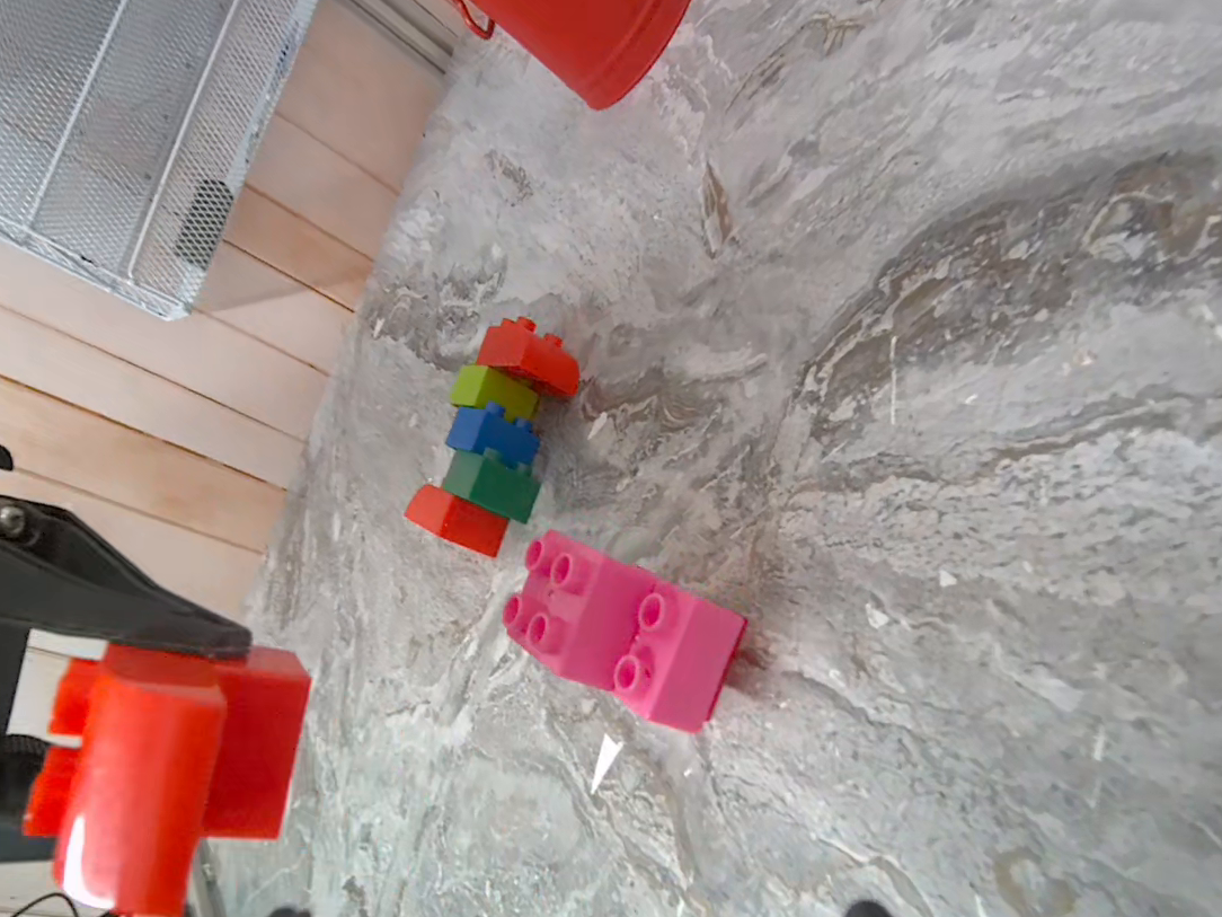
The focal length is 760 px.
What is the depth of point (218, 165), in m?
0.616
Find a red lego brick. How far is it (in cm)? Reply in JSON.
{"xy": [529, 356], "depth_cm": 34.1}
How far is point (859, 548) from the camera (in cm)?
20.6
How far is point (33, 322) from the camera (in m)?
0.632
